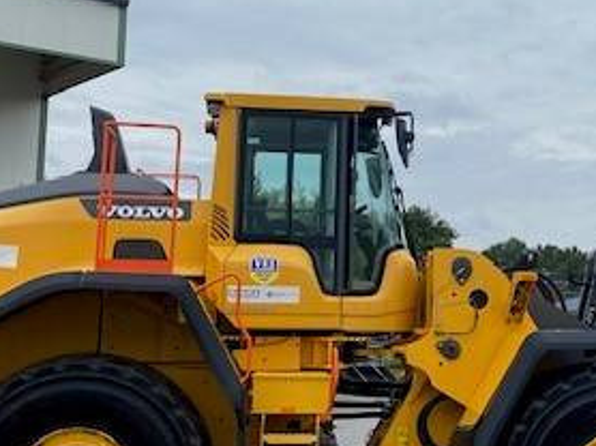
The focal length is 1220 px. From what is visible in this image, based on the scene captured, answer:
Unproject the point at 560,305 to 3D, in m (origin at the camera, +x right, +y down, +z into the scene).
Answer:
(1.58, 0.50, 7.30)

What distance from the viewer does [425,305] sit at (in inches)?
277

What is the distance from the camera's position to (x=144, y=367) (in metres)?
6.75

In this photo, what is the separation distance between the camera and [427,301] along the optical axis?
7.00 metres

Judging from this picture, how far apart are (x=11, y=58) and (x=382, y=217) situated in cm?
1725

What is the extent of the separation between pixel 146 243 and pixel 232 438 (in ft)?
3.92

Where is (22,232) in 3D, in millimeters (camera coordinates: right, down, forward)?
(-1508, 50, 6899)

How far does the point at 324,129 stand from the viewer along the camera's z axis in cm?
707

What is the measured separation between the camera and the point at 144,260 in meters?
6.90

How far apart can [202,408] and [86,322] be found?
82 centimetres

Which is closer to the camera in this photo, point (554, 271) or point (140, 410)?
point (140, 410)

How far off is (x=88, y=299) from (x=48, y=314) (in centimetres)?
26

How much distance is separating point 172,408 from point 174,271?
0.82 metres

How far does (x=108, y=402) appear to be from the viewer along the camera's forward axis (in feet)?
21.2

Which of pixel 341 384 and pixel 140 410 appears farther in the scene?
pixel 341 384

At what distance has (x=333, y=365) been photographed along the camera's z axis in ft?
22.7

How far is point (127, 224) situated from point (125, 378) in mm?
912

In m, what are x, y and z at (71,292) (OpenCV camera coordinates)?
(-1.21, 0.37, 6.75)

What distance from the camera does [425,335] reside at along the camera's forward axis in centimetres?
687

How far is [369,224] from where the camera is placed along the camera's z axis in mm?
7140

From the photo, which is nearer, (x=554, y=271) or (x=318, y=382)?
(x=318, y=382)
